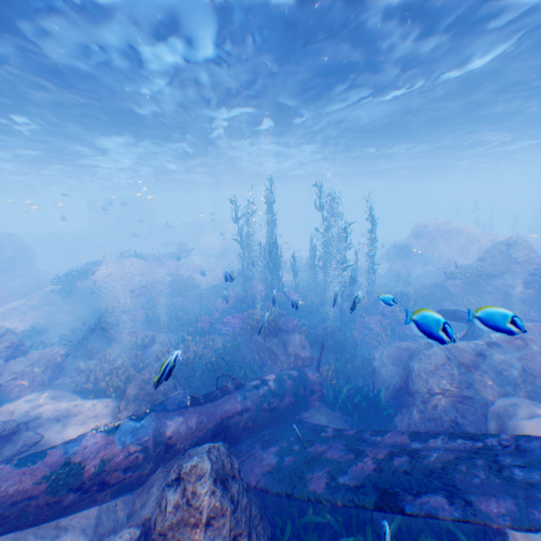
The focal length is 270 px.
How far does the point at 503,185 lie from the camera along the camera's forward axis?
6256 centimetres

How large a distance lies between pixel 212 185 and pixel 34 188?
88.6 feet

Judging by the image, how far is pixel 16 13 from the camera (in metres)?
8.53

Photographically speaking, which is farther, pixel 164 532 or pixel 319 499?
pixel 319 499

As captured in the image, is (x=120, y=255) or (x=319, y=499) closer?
(x=319, y=499)

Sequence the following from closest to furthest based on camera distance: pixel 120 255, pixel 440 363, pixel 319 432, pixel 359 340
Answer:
pixel 319 432
pixel 440 363
pixel 359 340
pixel 120 255

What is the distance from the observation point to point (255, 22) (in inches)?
366

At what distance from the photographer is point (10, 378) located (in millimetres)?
9961

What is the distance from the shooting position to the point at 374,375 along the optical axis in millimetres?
10727

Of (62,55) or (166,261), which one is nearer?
(62,55)

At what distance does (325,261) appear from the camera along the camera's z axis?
19156 mm

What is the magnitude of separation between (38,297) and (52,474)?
54.9 feet

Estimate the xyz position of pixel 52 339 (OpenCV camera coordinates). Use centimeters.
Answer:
(-1164, 368, 1446)

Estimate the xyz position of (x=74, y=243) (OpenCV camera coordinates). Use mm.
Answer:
(-27898, -3796, 38562)

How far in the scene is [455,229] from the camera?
24.1 m

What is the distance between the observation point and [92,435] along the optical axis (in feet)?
16.9

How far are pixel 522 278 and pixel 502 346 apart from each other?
7318 millimetres

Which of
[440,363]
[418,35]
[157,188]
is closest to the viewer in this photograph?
[440,363]

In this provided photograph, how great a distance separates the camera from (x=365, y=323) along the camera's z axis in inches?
587

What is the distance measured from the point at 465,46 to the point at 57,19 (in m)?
15.1

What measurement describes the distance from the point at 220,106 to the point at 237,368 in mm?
14404

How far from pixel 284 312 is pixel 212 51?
40.1ft

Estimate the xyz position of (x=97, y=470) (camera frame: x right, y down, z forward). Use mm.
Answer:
(-3163, 3658, 4949)
